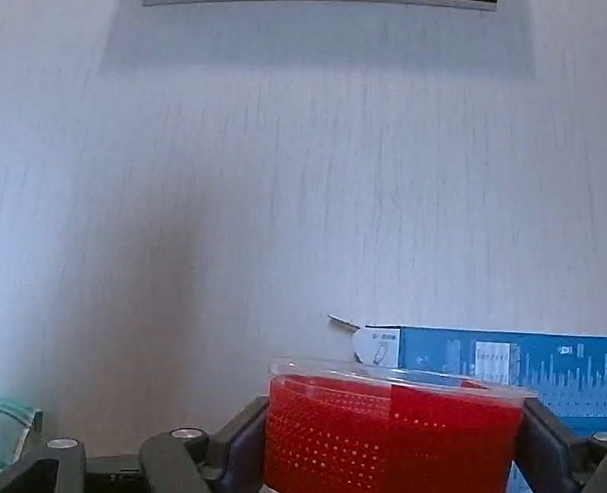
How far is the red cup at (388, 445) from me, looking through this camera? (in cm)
~10.3 cm
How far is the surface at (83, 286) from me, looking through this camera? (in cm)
~91.5 cm
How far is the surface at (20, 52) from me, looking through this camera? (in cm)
~106.5 cm
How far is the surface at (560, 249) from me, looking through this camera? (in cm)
~84.7 cm
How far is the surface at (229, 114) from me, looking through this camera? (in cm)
~96.2 cm
